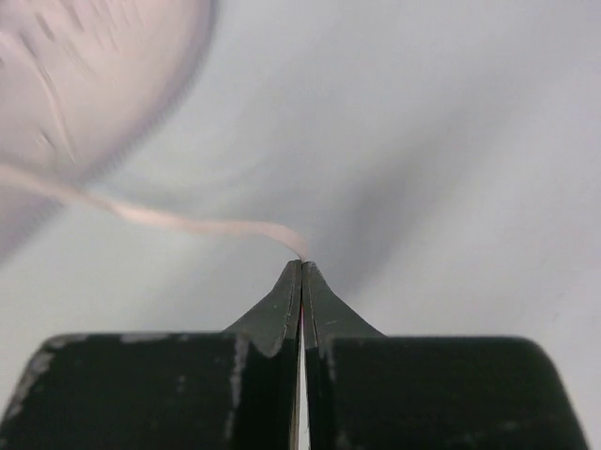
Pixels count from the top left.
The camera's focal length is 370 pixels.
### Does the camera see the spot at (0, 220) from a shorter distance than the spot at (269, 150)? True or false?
true

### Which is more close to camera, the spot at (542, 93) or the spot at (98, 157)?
the spot at (98, 157)

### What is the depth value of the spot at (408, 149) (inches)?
10.4 inches

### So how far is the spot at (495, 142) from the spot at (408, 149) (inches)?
2.6 inches

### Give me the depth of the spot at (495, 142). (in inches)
10.6 inches

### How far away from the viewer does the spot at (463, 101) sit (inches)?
10.5 inches

